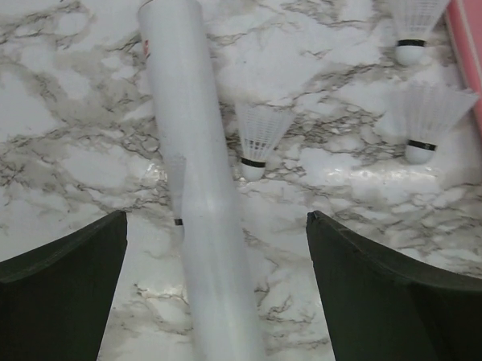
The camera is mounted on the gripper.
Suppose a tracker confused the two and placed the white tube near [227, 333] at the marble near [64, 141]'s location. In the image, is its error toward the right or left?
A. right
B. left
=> B
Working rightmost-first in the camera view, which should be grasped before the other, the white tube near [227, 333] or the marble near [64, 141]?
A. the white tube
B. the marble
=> A
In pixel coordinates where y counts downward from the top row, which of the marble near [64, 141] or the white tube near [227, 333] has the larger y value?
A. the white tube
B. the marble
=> A
